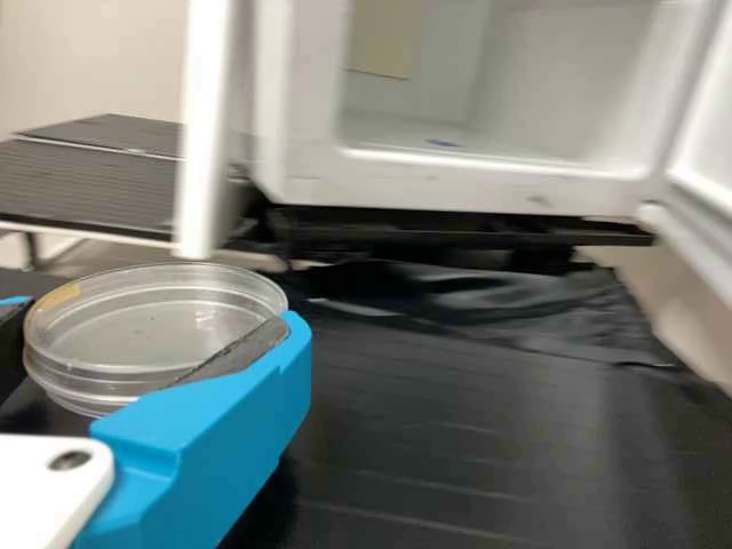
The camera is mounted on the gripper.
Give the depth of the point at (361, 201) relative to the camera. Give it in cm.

31.2 cm

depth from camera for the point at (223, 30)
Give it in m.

0.284 m

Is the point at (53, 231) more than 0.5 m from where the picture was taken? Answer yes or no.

no

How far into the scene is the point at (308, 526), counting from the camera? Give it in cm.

15.7 cm

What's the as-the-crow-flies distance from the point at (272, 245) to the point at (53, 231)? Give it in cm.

14.5 cm

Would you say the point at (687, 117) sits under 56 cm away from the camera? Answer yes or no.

yes

